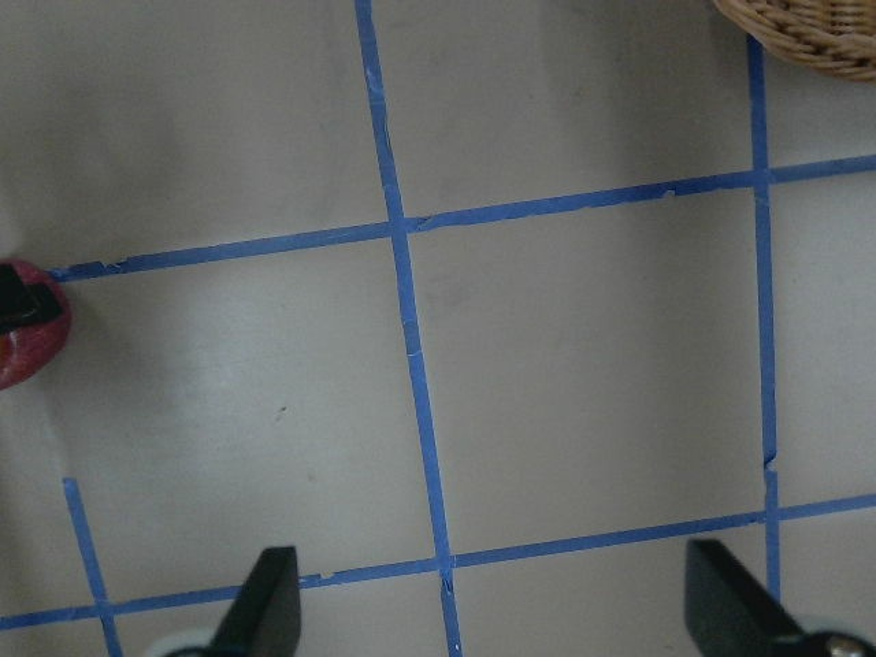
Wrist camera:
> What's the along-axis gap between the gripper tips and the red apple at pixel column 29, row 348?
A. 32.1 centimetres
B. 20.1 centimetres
B.
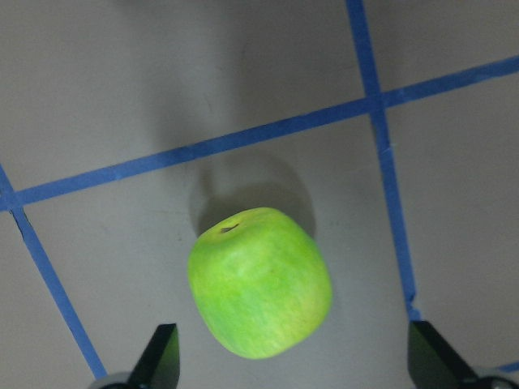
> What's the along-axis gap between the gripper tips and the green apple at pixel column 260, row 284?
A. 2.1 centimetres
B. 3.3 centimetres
B.
